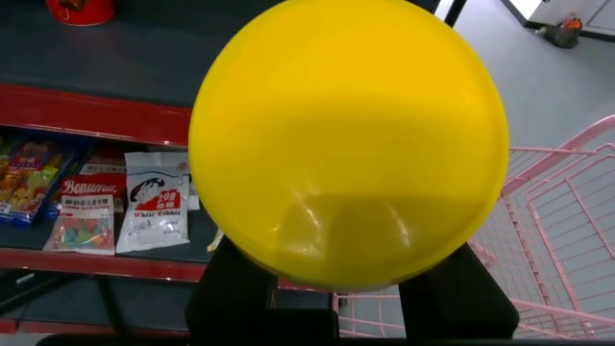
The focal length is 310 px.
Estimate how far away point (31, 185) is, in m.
0.654
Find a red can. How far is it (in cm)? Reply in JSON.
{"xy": [75, 17], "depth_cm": 36.3}
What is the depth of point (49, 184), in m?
0.663
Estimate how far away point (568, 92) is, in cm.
243.8
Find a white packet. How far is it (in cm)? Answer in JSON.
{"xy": [155, 227], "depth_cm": 64.6}
